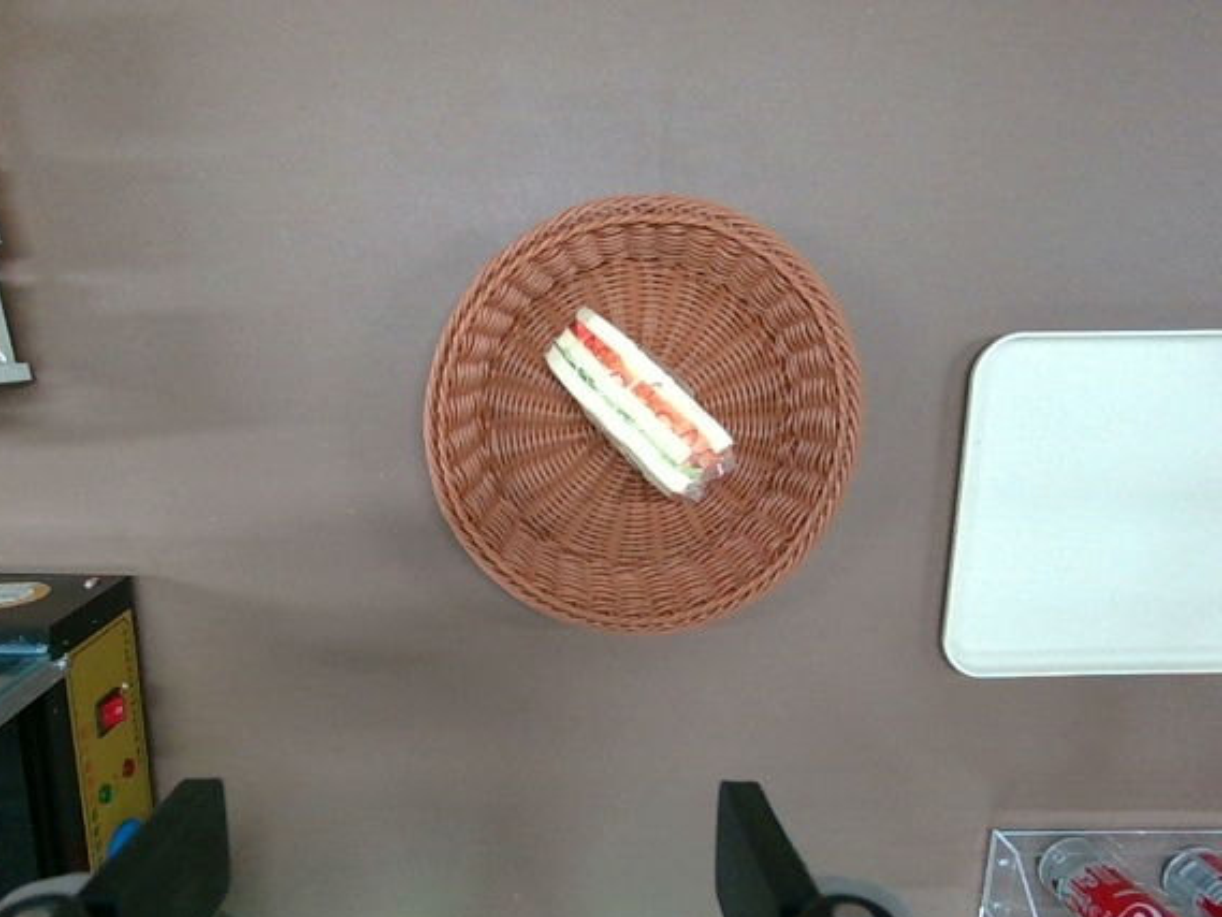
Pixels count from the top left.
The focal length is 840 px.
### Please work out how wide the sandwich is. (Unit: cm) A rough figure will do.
Maybe 5 cm.

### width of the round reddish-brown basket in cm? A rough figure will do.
Probably around 29 cm.

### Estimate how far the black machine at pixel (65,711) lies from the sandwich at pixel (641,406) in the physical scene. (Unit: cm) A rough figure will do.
Just about 42 cm.

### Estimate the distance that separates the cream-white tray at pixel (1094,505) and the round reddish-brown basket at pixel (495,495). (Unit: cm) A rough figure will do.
Roughly 45 cm in a straight line.

